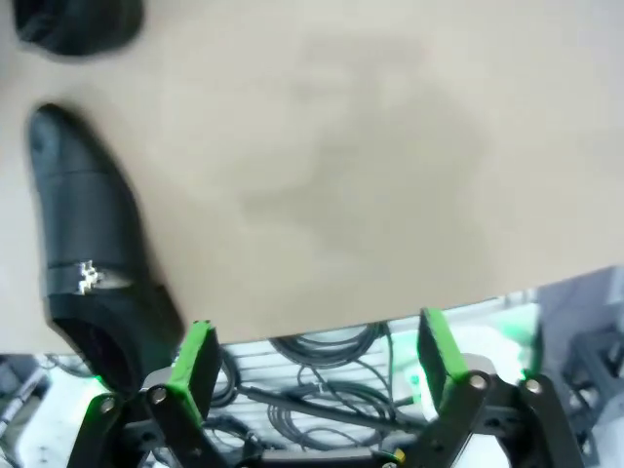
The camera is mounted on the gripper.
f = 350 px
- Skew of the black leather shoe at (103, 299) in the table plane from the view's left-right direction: 79°
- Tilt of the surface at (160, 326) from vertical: 4°
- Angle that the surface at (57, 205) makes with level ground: 26°
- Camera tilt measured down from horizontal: 64°
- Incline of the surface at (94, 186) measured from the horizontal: 51°
